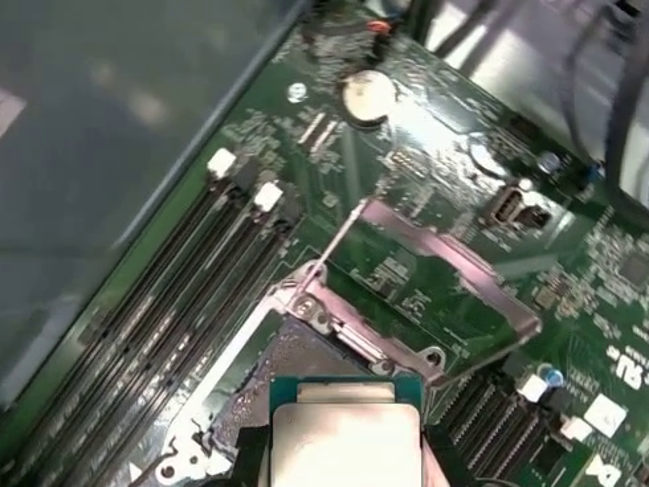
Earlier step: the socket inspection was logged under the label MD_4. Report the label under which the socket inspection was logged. The socket inspection was logged under the label MD_4.
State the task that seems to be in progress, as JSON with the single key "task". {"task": "placing a CPU into or removing it from a motherboard socket"}
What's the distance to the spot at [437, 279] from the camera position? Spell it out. twenty centimetres
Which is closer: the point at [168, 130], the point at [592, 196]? the point at [168, 130]
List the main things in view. circuit board, processor chip, open metal socket frame, memory slots, round coin battery, cables, gripper
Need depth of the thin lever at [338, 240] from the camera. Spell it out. twenty centimetres
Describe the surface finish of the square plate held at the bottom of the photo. smooth, plain, shiny metal
